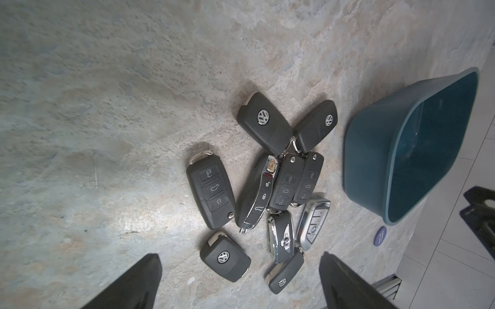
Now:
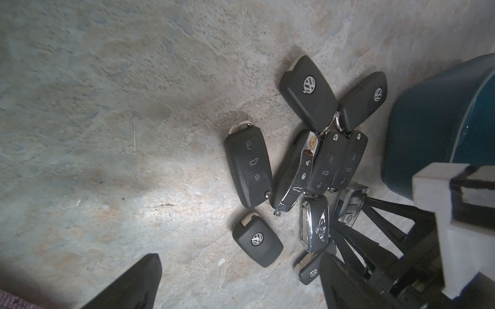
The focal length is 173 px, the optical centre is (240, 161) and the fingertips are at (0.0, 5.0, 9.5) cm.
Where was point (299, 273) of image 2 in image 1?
[269, 283]
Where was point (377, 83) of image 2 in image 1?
[327, 110]
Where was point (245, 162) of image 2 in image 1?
[206, 189]
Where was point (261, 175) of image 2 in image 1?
[222, 199]
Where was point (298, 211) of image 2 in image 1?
[265, 225]
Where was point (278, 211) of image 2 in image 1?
[243, 228]
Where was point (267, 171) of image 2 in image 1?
[229, 195]
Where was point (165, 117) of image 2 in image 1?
[126, 152]
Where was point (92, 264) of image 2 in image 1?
[54, 296]
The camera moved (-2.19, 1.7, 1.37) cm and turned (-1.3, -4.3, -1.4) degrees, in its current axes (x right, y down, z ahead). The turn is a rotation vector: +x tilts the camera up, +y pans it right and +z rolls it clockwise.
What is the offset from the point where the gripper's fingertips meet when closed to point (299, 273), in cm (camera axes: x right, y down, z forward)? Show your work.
Same point in image 1: (269, 283)
Lens distortion: small
Without the rotation = (269, 283) rotated by (1.3, 4.3, 1.4) degrees = (279, 280)
Disparity in x = 279 − 299 = -20 px
Pixels from centre = 279 − 240 = 39 px
Depth = (focal length × move right − pixels from centre × move ahead) / disparity = (173 × (-2.19) − 39 × 1.37) / (-20) = (-378.87 − 53.43) / (-20) = -432.3 / (-20) = 21.6 cm
Right of the camera ≈ 7.4 cm
Down from the camera ≈ 13.0 cm
Offset = (right, down, depth) − fingertips = (7.4, 13.0, 21.6) − (0.0, 5.0, 9.5) = (7.4, 8.0, 12.1) cm
Between the fingers? no
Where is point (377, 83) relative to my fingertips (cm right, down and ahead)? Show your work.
Same point in image 1: (327, 110)
Lens distortion: small
Without the rotation = (327, 110) rotated by (1.3, 4.3, 1.4) degrees = (346, 106)
Disparity in x = 346 − 377 = -31 px
Pixels from centre = 346 − 240 = 106 px
Depth = (focal length × move right − pixels from centre × move ahead) / disparity = (173 × (-2.19) − 106 × 1.37) / (-31) = (-378.87 − 145.22) / (-31) = -524.09 / (-31) = 16.9 cm
Right of the camera ≈ 13.4 cm
Down from the camera ≈ -7.2 cm
Offset = (right, down, depth) − fingertips = (13.4, -7.2, 16.9) − (0.0, 5.0, 9.5) = (13.4, -12.2, 7.4) cm
Between the fingers? no
